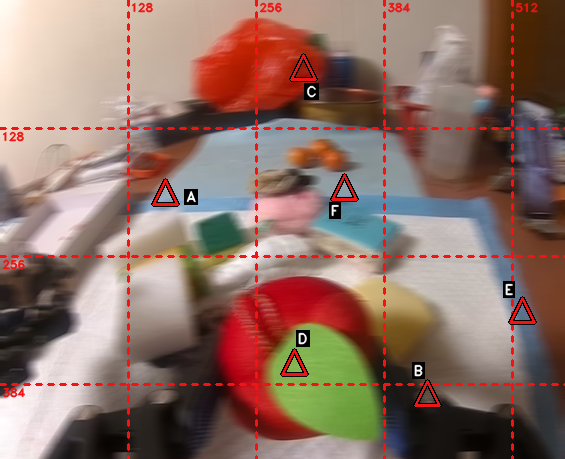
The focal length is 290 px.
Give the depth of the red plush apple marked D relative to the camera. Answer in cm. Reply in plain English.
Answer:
Looking through the camera, the red plush apple marked D is about 7.7 centimetres away.
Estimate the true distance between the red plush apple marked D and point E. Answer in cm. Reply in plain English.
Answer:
In the real scene, the red plush apple marked D and point E are separated by 23.8 centimetres, point to point.
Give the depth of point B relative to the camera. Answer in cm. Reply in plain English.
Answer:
Measured from the camera, point B is 6.5 centimetres away.
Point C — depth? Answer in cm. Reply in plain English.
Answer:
The depth of point C is 48.2 centimetres.
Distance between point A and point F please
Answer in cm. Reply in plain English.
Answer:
Point F lies at a distance from point A of about 26.5 centimetres.
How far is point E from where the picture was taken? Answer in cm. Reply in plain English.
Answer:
Measured from the camera, point E is 18.1 centimetres away.
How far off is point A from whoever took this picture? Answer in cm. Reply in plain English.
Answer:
The picture puts point A at a depth of 41.5 centimetres.
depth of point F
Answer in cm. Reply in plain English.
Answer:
Relative to the camera, point F sits at a depth of 37.0 centimetres.
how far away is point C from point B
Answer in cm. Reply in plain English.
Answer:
From point B to point C it is 54.9 centimetres.
